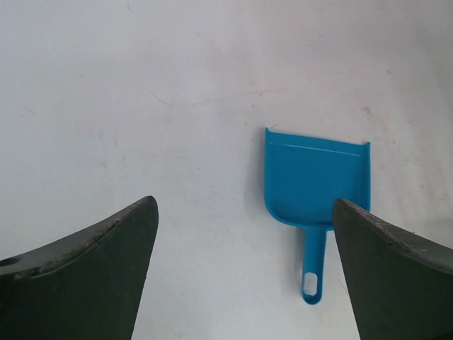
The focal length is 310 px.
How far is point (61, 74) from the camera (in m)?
0.388
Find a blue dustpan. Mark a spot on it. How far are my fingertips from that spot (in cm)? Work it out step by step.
Where the fingertips would meet: pixel (243, 207), depth ≈ 14.9 cm
Blue dustpan: pixel (316, 169), depth ≈ 35.6 cm
Forward = object depth - fingertip depth = 35.6 - 14.9 = 20.7 cm
Right of the fingertips ≈ 8.4 cm
Down from the fingertips ≈ -1.9 cm
Distance = √(forward² + right² + down²) = √(20.7² + 8.4² + (-1.9)²) = 22.4 cm
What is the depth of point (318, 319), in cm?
30.6
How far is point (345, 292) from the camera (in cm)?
31.5
